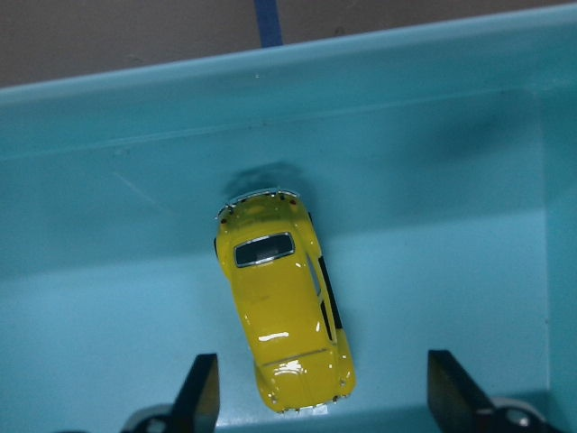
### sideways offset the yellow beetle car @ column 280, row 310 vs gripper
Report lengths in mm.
16 to the left

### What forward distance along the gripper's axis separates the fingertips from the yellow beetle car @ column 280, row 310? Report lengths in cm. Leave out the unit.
2.1

